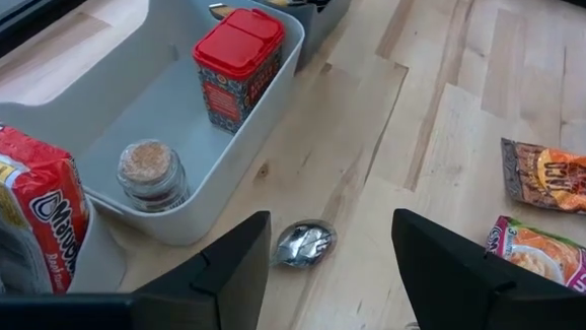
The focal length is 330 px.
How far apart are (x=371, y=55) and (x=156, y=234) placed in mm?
293

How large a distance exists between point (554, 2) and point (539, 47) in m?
0.126

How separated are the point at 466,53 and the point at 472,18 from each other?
78 mm

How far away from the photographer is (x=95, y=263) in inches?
7.11

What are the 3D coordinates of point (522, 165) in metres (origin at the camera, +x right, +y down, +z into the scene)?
(0.224, 0.000, 0.310)

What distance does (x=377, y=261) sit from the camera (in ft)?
0.832

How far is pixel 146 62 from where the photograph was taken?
1.006ft

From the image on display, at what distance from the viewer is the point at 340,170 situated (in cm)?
29.3

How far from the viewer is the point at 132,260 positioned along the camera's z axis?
23.7 cm

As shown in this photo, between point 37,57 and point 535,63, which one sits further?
point 535,63

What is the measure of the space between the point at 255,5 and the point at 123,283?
0.233m

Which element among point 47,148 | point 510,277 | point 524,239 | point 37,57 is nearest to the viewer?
point 510,277

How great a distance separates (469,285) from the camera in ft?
0.210

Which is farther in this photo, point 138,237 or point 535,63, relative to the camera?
point 535,63

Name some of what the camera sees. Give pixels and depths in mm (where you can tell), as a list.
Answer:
- ramen packet [542, 259]: 225 mm
- white bin [228, 173]

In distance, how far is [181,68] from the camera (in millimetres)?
329

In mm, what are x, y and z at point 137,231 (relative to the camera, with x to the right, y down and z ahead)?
(-117, 49, 248)

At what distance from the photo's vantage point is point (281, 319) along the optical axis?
22.7 centimetres
